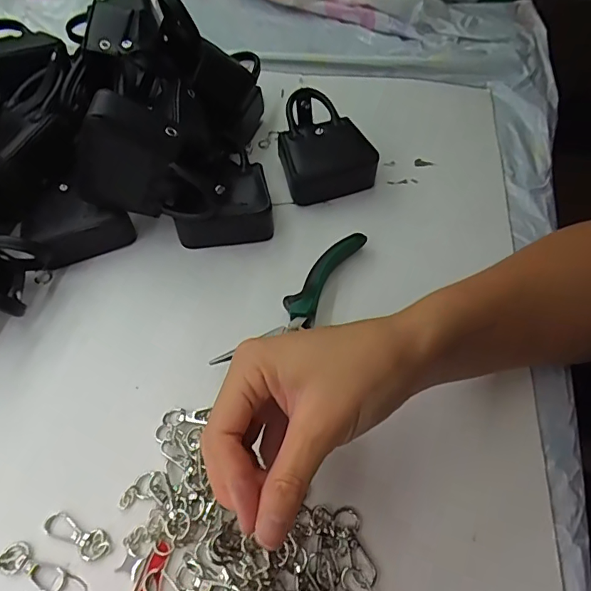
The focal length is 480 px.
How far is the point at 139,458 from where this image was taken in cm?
29.5

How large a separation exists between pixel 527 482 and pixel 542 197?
25.0 centimetres

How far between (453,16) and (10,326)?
0.581 m

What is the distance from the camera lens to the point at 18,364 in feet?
1.110

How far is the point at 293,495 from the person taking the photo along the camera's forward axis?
209 millimetres

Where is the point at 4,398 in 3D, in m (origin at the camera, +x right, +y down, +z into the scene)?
(-0.197, 0.070, 0.325)

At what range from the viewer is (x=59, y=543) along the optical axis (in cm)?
26.7

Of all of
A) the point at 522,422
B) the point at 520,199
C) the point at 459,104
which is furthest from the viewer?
the point at 459,104

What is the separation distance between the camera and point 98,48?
371mm

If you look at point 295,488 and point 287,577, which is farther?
point 287,577

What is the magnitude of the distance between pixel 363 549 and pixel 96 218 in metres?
0.293

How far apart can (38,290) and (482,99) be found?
0.479m

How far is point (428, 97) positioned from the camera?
539mm

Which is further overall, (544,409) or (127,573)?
(544,409)

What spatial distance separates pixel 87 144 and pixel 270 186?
0.543ft

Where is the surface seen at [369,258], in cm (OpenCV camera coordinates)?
(6.1, -3.0, 39.3)

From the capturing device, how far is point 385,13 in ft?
1.893

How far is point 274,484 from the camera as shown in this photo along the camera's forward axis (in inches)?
8.27

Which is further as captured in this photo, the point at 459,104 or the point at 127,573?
the point at 459,104

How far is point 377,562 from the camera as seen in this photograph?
26.2 cm

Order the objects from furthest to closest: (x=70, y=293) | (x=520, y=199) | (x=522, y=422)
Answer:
(x=520, y=199)
(x=70, y=293)
(x=522, y=422)

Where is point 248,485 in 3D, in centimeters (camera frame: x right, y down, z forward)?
(-2.1, 8.3, 21.1)

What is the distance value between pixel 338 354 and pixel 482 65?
46.2cm
